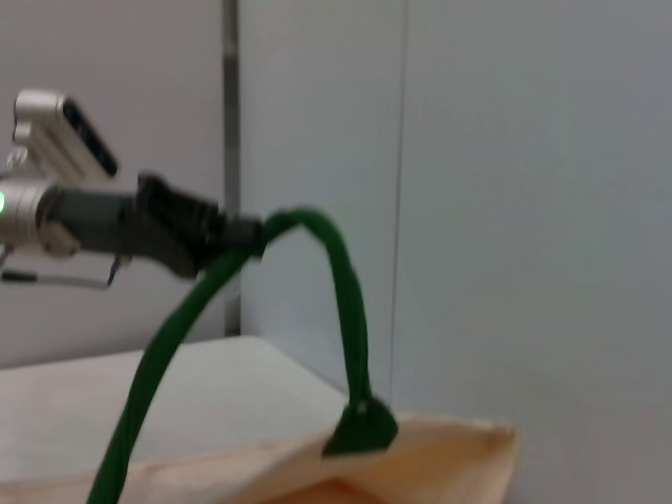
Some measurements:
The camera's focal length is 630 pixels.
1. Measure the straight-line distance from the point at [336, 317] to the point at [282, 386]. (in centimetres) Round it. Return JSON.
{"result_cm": 10}
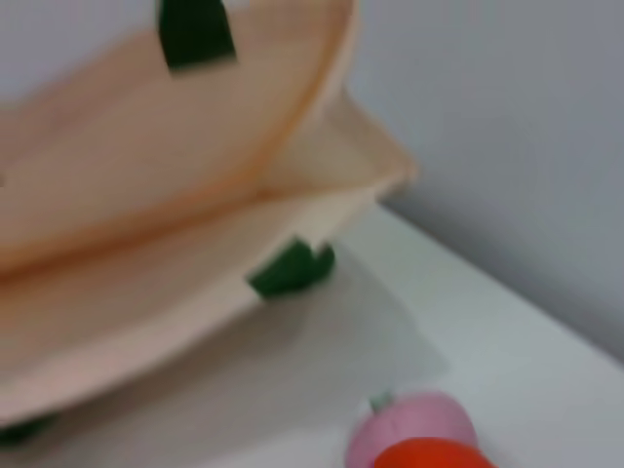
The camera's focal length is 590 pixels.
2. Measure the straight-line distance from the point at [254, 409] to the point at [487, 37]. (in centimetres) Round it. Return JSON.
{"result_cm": 30}
